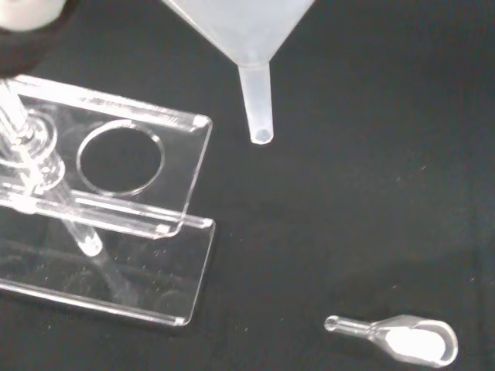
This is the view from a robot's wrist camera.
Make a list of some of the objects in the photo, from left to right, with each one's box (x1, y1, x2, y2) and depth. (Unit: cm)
1. clear acrylic rack: [0, 76, 215, 326]; 44.6 cm
2. small glass scoop: [324, 315, 458, 368]; 38.6 cm

